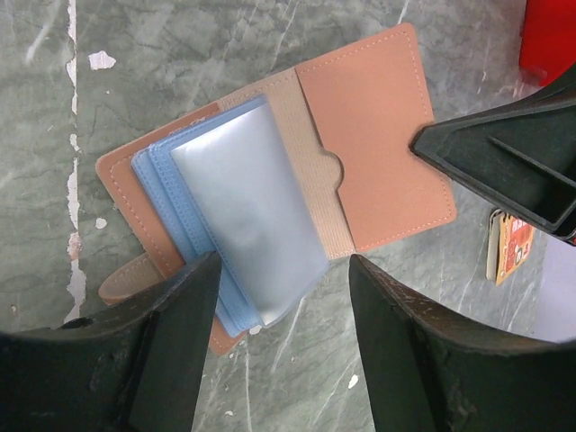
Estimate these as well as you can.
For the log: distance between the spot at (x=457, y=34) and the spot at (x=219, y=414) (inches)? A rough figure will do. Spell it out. thirteen inches
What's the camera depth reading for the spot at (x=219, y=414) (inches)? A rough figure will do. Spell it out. seven inches
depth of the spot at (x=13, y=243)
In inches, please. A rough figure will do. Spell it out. five inches
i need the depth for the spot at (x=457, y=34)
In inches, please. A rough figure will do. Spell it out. eleven inches
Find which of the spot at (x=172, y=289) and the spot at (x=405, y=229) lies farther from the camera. the spot at (x=405, y=229)
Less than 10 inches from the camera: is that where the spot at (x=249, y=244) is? yes
